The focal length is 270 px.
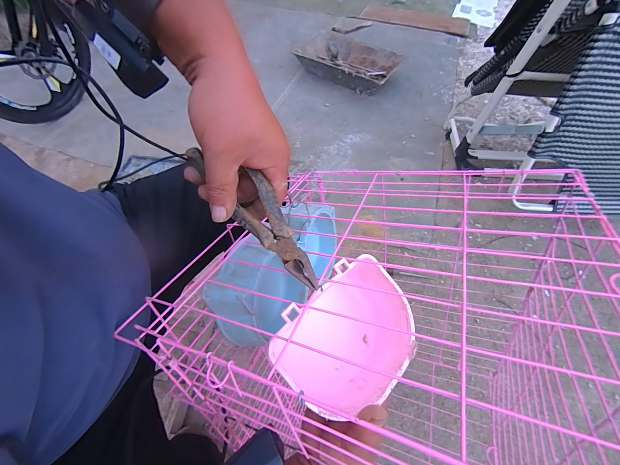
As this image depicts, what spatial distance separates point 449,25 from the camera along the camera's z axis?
68.69 inches

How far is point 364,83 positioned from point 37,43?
138.9 cm

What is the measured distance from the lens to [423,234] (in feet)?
3.10

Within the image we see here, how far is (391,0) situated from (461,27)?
725mm

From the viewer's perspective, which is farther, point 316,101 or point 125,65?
point 316,101

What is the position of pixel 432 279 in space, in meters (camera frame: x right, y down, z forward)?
(0.392, 0.149, 0.854)

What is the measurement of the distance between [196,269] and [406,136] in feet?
3.72

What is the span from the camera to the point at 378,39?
1.73 metres

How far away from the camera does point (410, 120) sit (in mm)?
1254

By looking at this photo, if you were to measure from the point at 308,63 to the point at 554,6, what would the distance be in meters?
1.06

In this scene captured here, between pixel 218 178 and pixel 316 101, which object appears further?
pixel 316 101

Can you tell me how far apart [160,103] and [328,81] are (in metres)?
0.86

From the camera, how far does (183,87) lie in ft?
4.46

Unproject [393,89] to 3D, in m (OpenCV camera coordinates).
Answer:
(0.449, -0.768, 1.425)

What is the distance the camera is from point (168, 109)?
1.29 m

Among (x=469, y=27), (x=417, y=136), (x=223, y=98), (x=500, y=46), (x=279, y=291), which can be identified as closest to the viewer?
(x=223, y=98)

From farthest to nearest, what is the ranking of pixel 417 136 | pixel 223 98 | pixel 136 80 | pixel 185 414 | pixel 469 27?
pixel 469 27, pixel 417 136, pixel 185 414, pixel 136 80, pixel 223 98

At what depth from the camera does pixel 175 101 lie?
4.272 ft

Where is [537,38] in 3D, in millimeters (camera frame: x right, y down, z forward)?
(591, -504, 693)

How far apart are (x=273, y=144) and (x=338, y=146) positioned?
102.7 cm

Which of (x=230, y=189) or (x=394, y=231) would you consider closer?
(x=230, y=189)

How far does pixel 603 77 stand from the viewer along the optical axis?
636 mm

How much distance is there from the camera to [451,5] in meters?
1.89
